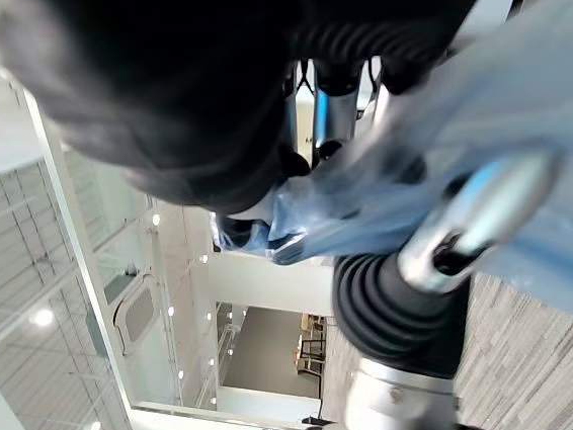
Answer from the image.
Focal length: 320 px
Input: So how far away from us is the spot at pixel x=69, y=141 in this picture, in centimetres?
Output: approx. 7.1 centimetres
Input: So how far away from us is the spot at pixel x=506, y=26 in this picture, in centimetres?
Output: approx. 9.8 centimetres
Input: So how far away from us is the spot at pixel x=526, y=385 in this picture, in centimetres?
Output: approx. 108.4 centimetres
Input: So how far away from us is the spot at pixel x=439, y=344 in this picture, in centimetres?
Output: approx. 18.0 centimetres
Input: So how far away from us is the spot at pixel x=358, y=92 in this picture, in centimetres?
Output: approx. 11.0 centimetres
Input: So how far away from us is the spot at pixel x=504, y=25 in this picture, in centimetres?
Output: approx. 9.9 centimetres
